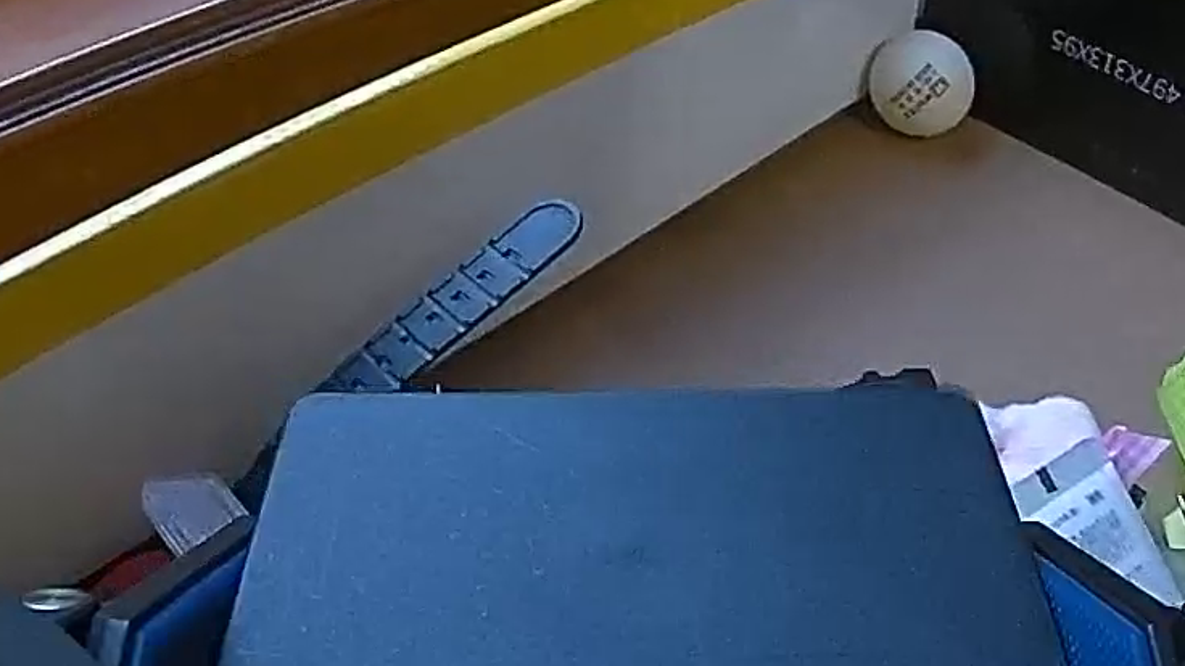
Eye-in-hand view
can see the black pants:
no
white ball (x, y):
x=923, y=86
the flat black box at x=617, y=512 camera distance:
11.5 centimeters
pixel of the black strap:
x=472, y=287
